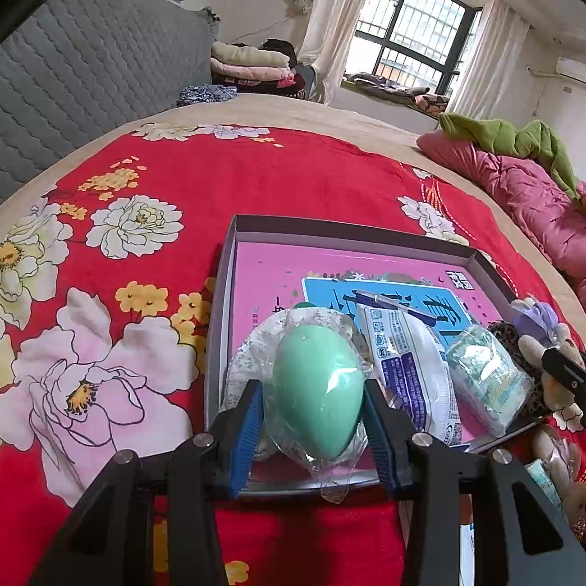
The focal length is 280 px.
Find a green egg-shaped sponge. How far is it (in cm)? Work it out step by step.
Pixel: (318, 377)
Edges: (274, 387), (362, 396)
Size in the image = √((362 - 274)² + (396 - 387)²) = 88 px
Real size ≈ 3.5 cm
Depth = focal length · real size / size in the image = 280 · 3.5 / 88 = 11.1 cm
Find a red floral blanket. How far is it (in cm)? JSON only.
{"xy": [82, 316], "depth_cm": 14.9}
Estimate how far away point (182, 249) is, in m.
0.21
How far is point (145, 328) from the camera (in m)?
0.16
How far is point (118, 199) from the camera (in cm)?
23.6
